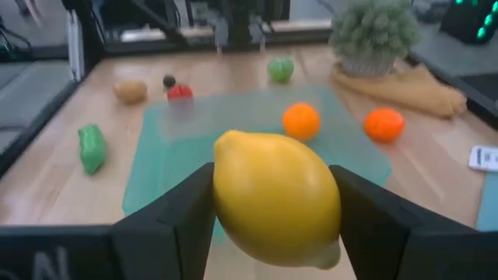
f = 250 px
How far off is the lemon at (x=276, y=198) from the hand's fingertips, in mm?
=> Around 32 mm.
